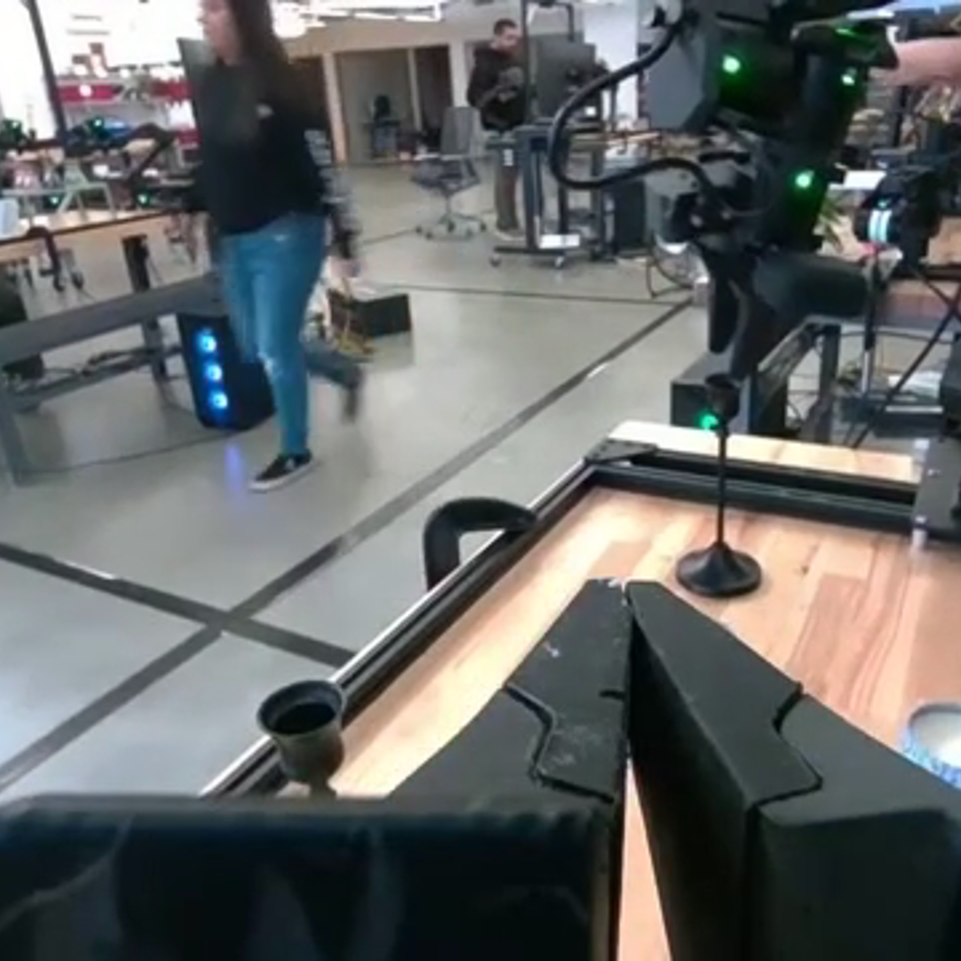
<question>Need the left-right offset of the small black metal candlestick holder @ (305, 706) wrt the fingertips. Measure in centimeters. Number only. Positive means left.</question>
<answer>10.4</answer>
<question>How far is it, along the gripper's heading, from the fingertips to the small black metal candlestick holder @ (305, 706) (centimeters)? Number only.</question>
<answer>18.4</answer>
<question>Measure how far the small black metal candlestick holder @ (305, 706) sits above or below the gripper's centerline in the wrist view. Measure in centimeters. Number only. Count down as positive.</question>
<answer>13.5</answer>
